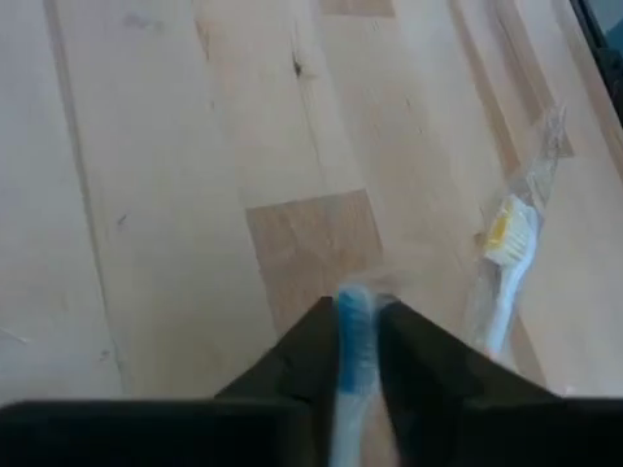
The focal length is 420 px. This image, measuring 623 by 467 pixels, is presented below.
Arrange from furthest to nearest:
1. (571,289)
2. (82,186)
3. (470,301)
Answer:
(571,289)
(470,301)
(82,186)

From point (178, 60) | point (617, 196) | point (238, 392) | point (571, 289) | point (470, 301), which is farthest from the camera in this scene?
point (617, 196)

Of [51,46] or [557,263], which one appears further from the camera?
[557,263]

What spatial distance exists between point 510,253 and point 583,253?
2.06 inches

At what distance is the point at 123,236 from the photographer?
11.5cm

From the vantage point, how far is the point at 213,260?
0.404 feet

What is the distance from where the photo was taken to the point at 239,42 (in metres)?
0.146

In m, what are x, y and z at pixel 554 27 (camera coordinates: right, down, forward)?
(0.135, -0.114, 0.230)

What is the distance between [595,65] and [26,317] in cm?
29.3

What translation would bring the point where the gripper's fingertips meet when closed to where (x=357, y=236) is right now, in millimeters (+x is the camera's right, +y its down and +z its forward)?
(3, -19, 35)

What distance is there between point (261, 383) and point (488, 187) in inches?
5.77

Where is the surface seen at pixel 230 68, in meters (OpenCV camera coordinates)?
(-0.027, -0.055, 0.142)

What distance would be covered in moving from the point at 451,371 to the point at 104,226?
9.5 centimetres

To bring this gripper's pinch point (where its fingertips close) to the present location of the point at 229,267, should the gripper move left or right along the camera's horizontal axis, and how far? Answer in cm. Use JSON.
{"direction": "left", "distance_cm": 3.7}

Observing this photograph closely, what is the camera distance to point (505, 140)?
18.8cm

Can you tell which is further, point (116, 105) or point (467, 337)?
point (467, 337)

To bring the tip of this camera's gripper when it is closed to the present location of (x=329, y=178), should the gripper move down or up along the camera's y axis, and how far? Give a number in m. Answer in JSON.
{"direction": "up", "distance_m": 0.039}

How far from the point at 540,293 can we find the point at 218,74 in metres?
0.152

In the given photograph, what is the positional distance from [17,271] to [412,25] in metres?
0.173

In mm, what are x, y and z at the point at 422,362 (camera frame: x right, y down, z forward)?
(19, 22, 69)

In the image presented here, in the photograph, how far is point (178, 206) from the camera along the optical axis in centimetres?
12.3

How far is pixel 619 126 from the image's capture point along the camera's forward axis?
23.2 centimetres

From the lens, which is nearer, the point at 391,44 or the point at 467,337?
the point at 467,337

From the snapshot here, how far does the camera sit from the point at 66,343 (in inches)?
4.08

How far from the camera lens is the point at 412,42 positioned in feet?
0.592

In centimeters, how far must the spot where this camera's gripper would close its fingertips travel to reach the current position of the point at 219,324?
4.0

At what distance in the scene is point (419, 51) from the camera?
18.1 centimetres
